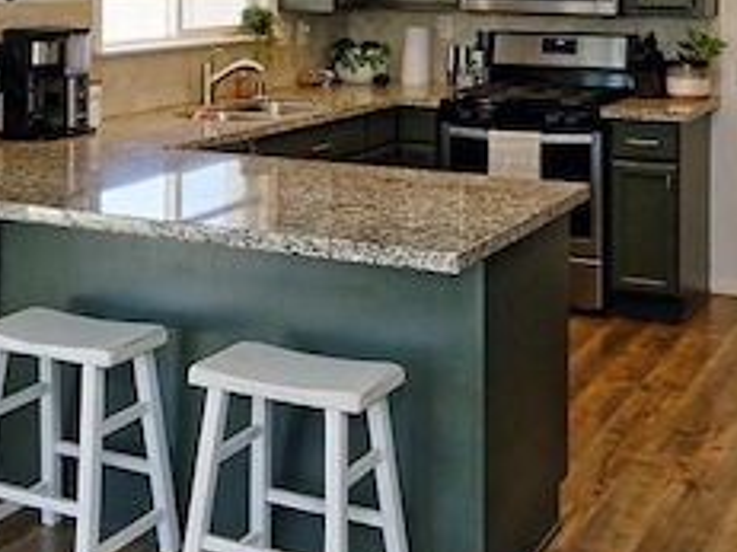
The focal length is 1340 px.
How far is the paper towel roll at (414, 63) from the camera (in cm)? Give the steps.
Opposite edges: (416, 24), (414, 93)
Actual size ≈ 33.3 cm
Size in the image = √((416 - 414)² + (93 - 24)²) = 69 px
Distance from the camera = focal length · actual size / size in the image = 1340 · 33.3 / 69 = 646.7 cm
